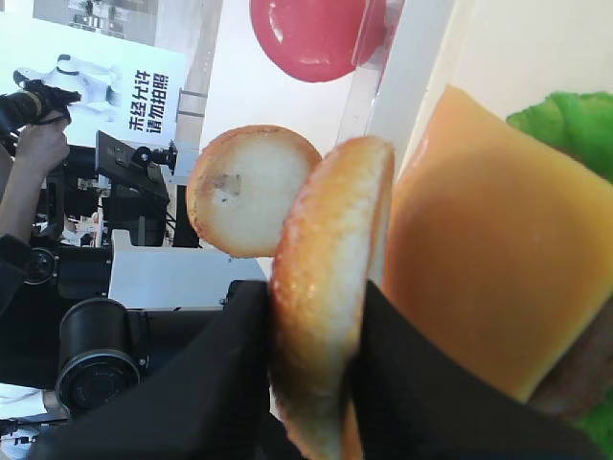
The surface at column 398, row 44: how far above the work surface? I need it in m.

0.023 m.

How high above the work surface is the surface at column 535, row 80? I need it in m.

0.000 m.

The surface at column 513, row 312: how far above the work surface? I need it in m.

0.050 m.

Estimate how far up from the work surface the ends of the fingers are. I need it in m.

0.107 m.

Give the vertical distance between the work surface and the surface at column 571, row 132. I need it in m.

0.020 m.

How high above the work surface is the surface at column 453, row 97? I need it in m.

0.048 m.

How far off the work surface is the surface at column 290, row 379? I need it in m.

0.116 m.

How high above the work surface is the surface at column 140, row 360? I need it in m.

0.102 m.

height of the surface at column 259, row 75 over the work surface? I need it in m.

0.000 m.

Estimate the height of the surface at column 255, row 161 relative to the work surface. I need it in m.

0.064 m.

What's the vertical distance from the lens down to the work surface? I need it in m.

0.164 m.

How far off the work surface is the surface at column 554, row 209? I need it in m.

0.050 m.

